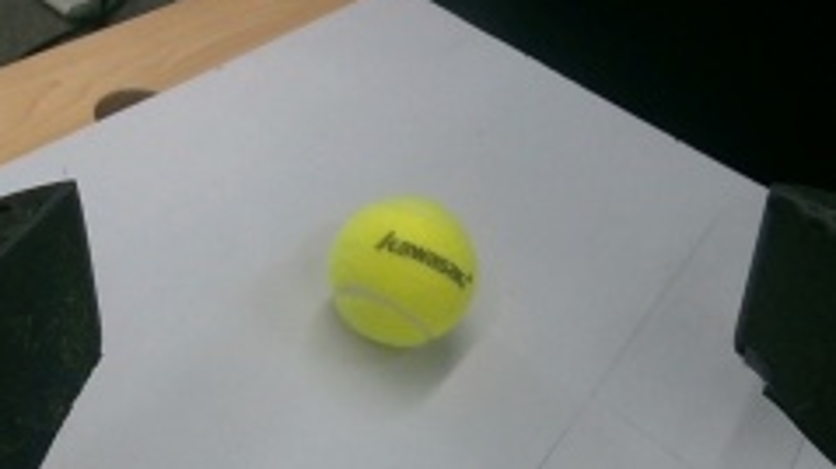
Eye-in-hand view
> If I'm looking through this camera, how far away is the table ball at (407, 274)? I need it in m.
0.316 m
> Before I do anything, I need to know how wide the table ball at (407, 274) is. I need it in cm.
6.4 cm
